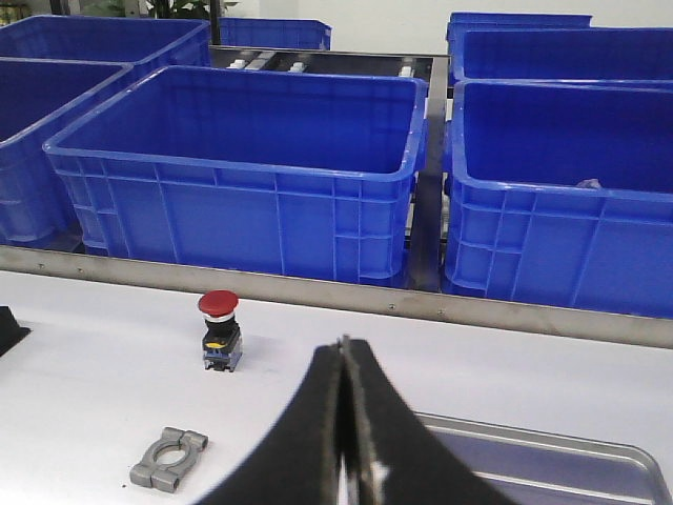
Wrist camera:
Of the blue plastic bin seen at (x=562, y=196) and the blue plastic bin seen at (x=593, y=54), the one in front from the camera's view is the blue plastic bin seen at (x=562, y=196).
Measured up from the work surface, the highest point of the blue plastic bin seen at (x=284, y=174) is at 21 cm.
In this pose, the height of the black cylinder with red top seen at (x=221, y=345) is 7 cm.
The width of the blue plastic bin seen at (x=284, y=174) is 41 cm.
